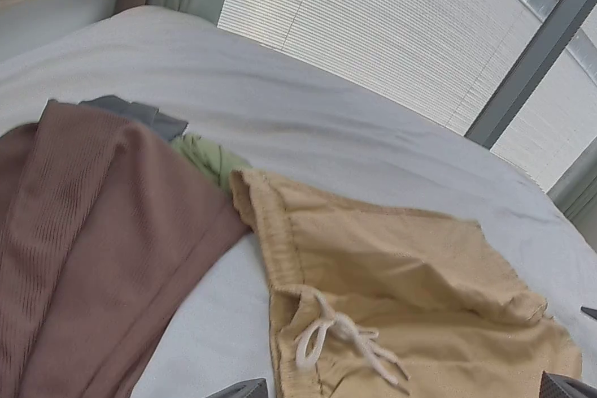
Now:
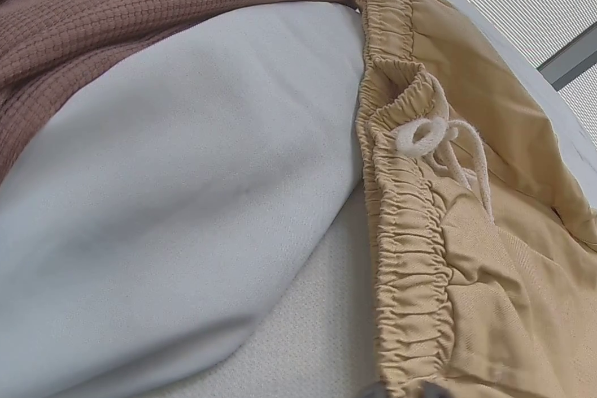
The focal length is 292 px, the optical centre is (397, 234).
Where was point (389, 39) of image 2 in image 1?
[281, 266]
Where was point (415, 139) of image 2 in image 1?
[308, 349]
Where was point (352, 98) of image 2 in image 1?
[265, 321]
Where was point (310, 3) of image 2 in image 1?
[220, 260]
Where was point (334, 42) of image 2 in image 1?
[243, 287]
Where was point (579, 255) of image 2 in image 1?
[501, 342]
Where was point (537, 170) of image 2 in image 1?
[435, 298]
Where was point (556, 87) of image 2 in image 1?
[491, 141]
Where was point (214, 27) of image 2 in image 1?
[168, 336]
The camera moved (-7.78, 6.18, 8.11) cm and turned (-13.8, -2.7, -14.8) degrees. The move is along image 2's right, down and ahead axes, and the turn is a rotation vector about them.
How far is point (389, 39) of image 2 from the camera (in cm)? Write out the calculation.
Same point in image 1: (281, 266)
Lens distortion: too large to triangulate
Depth by eye ≈ 15.3 cm
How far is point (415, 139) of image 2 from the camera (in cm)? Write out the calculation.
Same point in image 1: (308, 349)
Lens distortion: too large to triangulate
Depth by eye ≈ 14.2 cm
